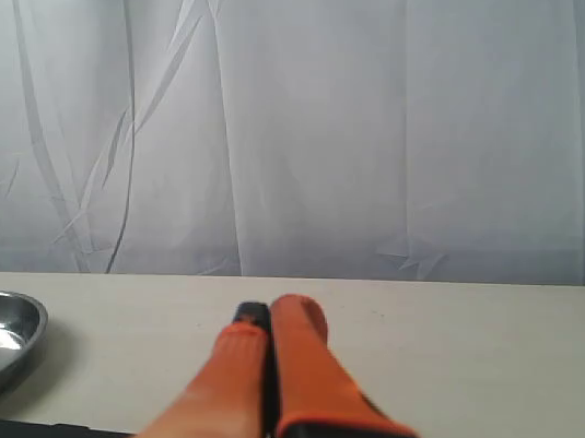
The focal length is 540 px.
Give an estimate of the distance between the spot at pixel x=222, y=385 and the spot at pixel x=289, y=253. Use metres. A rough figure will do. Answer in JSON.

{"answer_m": 0.68}

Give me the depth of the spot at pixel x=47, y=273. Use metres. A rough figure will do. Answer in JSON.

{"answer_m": 0.78}

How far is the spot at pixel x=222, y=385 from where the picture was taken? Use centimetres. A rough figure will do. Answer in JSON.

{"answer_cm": 8}

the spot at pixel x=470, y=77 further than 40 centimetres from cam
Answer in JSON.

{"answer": true}

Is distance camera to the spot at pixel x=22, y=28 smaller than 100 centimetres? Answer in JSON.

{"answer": true}

